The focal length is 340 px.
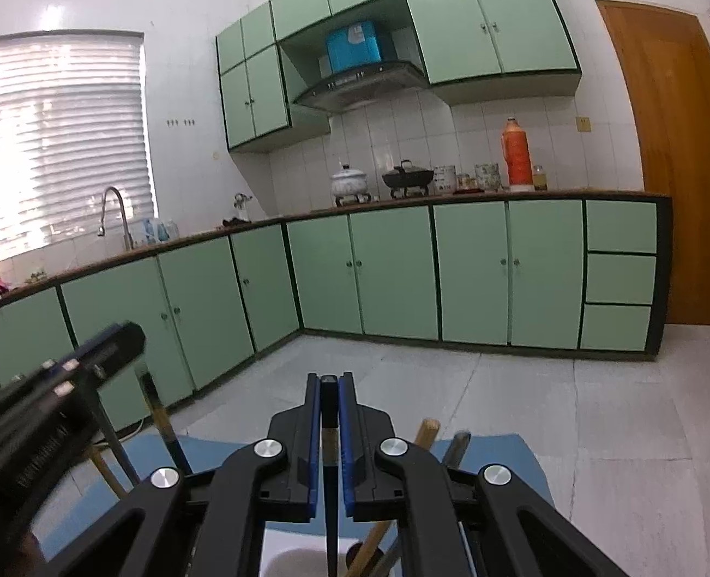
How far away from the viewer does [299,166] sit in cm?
251.8

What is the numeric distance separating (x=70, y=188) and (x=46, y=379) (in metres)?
1.962

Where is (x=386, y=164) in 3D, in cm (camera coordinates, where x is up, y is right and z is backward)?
(83.3, 22.4, -216.1)

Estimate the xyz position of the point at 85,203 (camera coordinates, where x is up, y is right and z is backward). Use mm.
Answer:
(497, -1490, -1383)

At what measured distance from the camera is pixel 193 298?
4.867 feet

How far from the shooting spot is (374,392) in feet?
4.720

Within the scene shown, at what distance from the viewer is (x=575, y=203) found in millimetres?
1183

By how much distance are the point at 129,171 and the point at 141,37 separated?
1073 millimetres

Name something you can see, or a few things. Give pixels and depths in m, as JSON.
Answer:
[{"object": "white holder", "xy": [296, 575], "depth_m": 0.142}]

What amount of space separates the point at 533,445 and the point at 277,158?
2626 mm

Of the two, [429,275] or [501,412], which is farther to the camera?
[429,275]

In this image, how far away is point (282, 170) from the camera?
2.607 meters

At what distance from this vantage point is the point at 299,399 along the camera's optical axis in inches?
57.08

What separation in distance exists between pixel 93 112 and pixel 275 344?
75.89 inches

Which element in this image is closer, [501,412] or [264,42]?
[501,412]

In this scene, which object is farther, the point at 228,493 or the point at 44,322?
the point at 44,322

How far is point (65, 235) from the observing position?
1293 mm

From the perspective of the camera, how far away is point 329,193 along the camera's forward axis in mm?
2451
